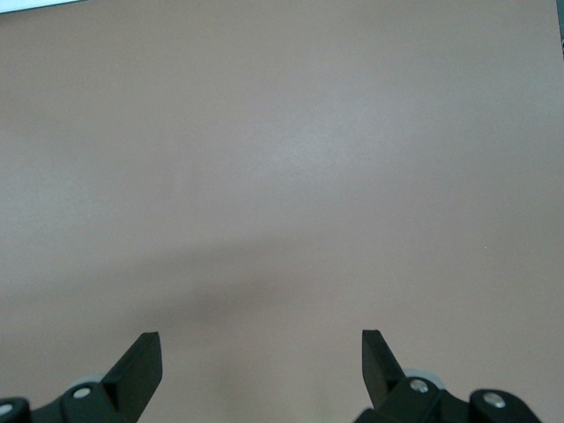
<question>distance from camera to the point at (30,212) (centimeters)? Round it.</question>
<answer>65 cm</answer>
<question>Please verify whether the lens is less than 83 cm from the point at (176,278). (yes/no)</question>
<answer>yes</answer>
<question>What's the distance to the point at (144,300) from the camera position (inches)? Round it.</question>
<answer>26 in</answer>
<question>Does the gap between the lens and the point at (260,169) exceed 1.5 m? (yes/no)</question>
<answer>no</answer>
